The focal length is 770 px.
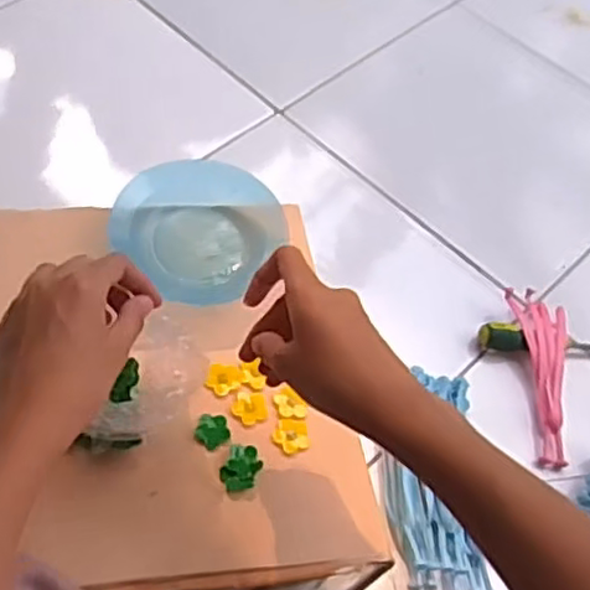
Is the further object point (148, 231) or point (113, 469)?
point (148, 231)

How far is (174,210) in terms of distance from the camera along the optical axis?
0.567 metres

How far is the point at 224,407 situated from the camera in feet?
1.669

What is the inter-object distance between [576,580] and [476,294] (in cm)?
59.1

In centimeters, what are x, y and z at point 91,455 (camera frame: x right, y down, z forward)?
(-12.7, 9.9, 46.4)

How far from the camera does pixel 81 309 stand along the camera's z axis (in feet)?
1.193

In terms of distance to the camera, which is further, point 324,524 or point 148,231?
point 148,231

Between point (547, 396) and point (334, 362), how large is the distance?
49.7cm

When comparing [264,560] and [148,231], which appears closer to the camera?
[264,560]

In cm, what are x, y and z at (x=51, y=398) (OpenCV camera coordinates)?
(-11.0, 4.7, 33.6)

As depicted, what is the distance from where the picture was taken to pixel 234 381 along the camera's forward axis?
0.519 metres

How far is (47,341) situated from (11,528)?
8.8 cm

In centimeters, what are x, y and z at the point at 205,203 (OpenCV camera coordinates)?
(-6.9, -6.9, 56.9)

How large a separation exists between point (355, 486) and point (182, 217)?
0.228 metres

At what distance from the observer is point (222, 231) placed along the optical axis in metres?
0.575

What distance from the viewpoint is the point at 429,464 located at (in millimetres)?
355

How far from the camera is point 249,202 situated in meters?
0.572

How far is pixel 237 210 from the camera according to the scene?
22.56 inches

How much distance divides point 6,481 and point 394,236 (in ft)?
2.263

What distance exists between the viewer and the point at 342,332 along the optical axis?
1.306 feet

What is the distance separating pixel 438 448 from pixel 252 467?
167 millimetres
